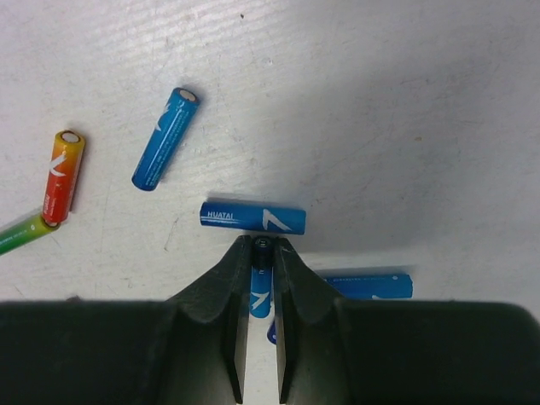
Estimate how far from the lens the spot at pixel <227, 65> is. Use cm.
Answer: 11.4 cm.
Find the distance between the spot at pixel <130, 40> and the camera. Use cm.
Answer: 11.3 cm.
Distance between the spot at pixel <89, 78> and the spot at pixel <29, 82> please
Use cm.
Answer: 2.5 cm.
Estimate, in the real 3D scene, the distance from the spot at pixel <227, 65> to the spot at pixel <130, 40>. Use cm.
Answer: 3.4 cm.
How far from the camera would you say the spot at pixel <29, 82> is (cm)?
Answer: 12.5 cm.
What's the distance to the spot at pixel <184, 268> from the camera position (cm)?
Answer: 16.4 cm.
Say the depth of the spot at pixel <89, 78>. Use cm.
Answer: 12.2 cm.
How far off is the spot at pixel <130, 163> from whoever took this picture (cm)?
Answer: 13.8 cm.
